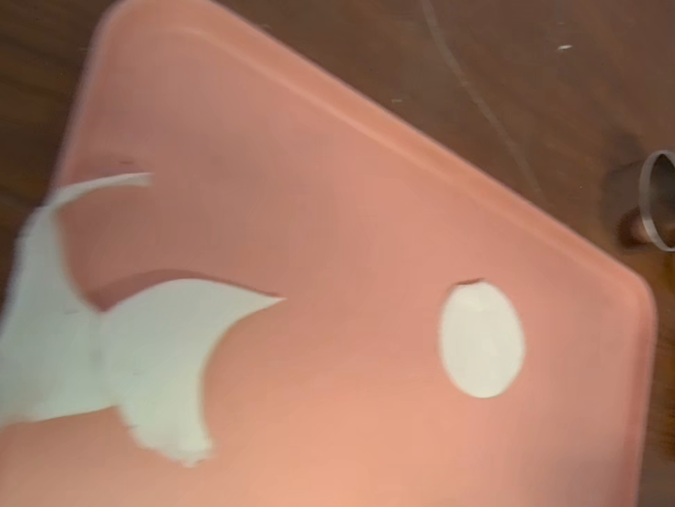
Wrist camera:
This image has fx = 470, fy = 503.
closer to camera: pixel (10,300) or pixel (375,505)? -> Pixel (10,300)
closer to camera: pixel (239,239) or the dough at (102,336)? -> The dough at (102,336)
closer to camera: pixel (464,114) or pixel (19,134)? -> Pixel (19,134)
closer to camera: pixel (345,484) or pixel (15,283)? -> Pixel (15,283)
